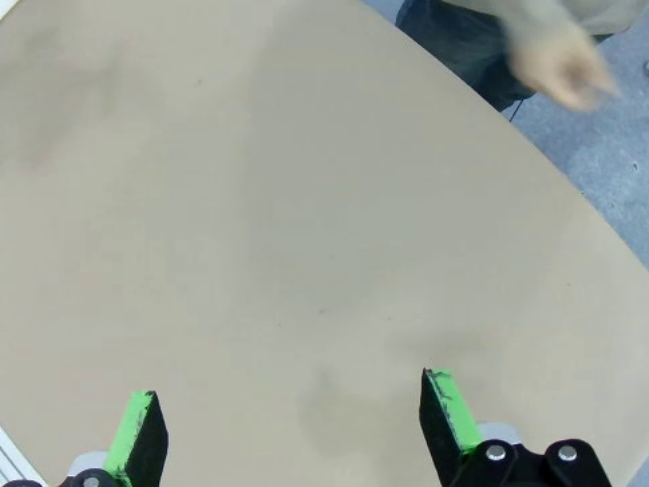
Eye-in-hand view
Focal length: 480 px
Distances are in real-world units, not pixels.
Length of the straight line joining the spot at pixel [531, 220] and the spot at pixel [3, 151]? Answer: Around 564 mm
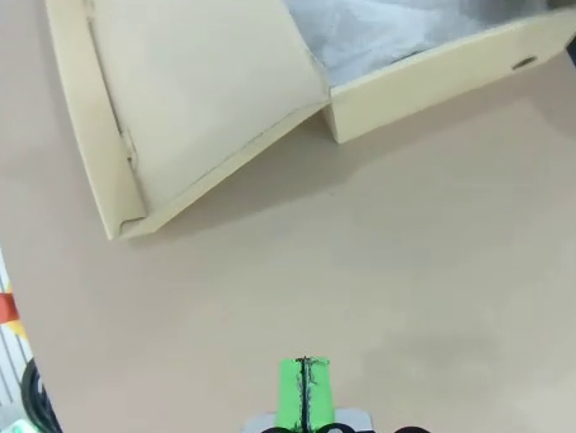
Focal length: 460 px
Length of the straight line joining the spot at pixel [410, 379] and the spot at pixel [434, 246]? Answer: Around 111 mm
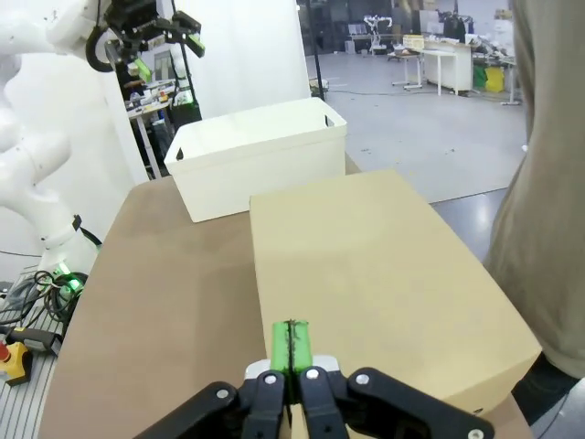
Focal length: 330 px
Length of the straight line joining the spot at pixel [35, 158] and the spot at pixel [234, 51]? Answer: Around 2151 mm
